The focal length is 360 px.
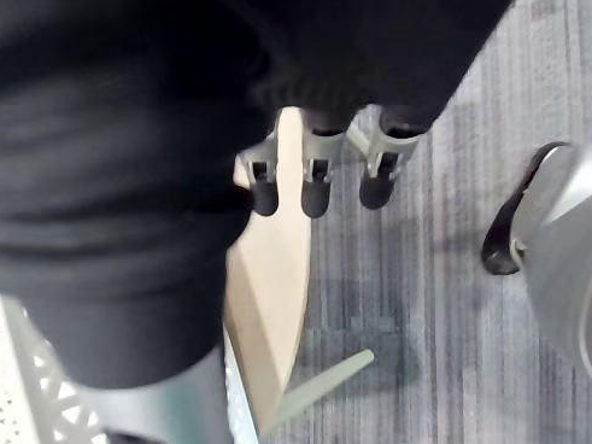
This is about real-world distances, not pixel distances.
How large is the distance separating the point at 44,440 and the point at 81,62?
8.77 inches

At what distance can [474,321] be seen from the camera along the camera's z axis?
0.538 metres

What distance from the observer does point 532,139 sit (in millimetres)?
530

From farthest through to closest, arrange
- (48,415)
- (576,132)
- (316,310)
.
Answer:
(316,310) → (576,132) → (48,415)

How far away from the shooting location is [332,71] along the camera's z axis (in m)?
0.067

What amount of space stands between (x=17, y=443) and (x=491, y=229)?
1.957ft

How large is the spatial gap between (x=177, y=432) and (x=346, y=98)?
0.069 m

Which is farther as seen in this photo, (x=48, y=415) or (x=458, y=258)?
(x=458, y=258)

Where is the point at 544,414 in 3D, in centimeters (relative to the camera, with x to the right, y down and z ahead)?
(35.2, 27.2, 48.9)

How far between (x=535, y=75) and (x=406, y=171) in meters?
0.216

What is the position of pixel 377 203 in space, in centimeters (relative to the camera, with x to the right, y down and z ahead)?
(3.7, -0.8, 16.6)

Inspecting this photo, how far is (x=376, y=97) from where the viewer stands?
8.2 centimetres

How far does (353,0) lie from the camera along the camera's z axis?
0.174 ft

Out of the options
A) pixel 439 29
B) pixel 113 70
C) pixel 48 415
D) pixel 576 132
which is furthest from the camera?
pixel 576 132

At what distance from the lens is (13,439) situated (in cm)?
28.2

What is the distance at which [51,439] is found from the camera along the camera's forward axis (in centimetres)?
18.6

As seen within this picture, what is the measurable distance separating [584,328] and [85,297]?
10.17 inches

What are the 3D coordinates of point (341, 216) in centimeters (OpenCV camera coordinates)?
(8.0, -0.8, 64.6)

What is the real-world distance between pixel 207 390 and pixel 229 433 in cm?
1.8

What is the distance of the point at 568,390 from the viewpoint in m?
0.481

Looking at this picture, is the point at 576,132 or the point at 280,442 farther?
the point at 280,442

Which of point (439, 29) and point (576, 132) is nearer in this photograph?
point (439, 29)

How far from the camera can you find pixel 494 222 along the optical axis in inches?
20.99
